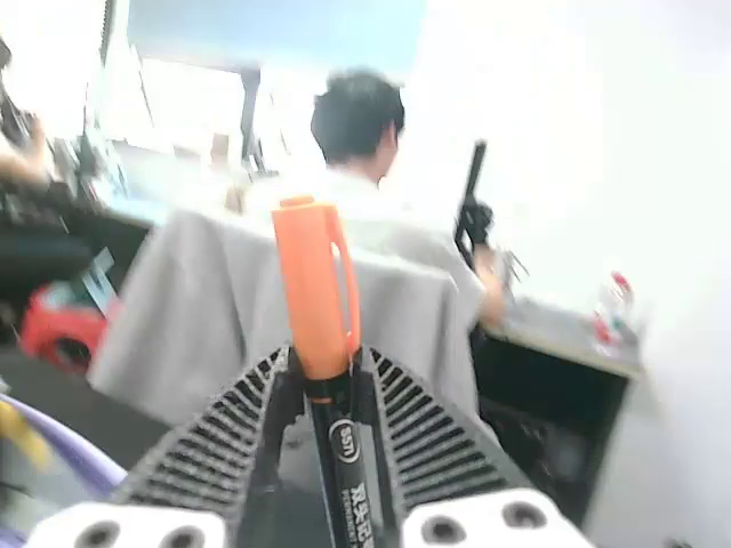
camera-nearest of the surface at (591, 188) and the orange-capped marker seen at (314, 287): The orange-capped marker seen at (314, 287).
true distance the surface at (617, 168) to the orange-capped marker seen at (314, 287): 7.4ft.
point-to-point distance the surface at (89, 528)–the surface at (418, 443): 0.2ft.
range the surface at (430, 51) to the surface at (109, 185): 6.3ft.
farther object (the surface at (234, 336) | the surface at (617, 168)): The surface at (617, 168).
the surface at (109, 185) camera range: 9.7ft.
